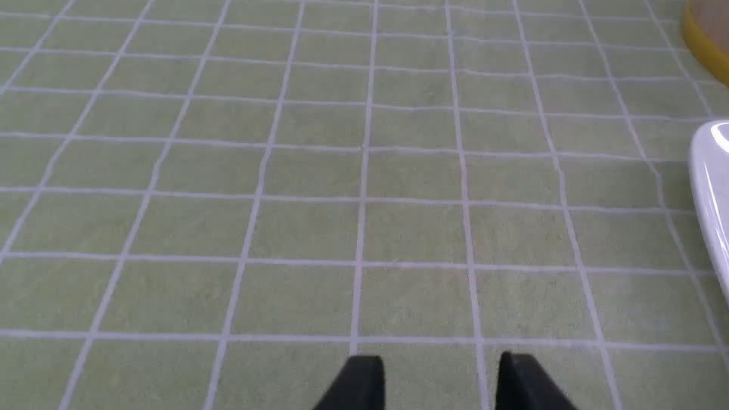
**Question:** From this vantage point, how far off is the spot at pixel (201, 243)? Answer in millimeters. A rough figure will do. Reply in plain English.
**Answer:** Maybe 306 mm.

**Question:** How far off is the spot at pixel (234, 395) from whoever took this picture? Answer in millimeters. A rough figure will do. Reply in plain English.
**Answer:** Close to 249 mm.

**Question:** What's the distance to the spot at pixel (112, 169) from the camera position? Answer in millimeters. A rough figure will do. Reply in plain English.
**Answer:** Maybe 344 mm.

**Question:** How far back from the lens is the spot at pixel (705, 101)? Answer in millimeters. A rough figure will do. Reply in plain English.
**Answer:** 399 mm from the camera.

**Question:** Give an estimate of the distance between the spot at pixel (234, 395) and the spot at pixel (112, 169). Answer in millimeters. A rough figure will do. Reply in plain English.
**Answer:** 149 mm or so.

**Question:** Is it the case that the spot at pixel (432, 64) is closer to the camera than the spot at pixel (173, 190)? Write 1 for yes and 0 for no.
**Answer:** 0

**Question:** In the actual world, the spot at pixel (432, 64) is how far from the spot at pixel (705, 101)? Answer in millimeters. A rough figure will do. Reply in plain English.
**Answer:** Around 166 mm, point to point.

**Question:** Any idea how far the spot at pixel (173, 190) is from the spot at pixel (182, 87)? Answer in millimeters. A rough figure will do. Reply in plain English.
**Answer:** Straight line: 89 mm.

